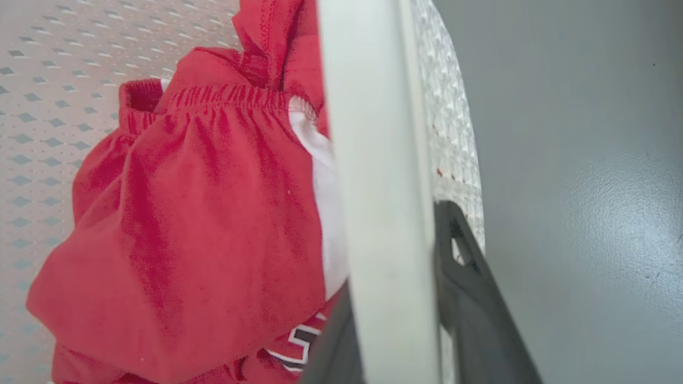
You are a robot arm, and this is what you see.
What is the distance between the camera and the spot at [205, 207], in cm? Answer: 18.2 cm
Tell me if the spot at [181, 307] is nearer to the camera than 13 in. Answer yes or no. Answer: yes
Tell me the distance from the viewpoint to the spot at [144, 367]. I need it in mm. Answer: 185 mm
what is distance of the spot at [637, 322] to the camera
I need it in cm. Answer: 17.0 cm
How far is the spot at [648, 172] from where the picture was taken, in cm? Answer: 15.8 cm
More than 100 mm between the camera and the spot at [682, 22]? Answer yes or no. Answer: yes
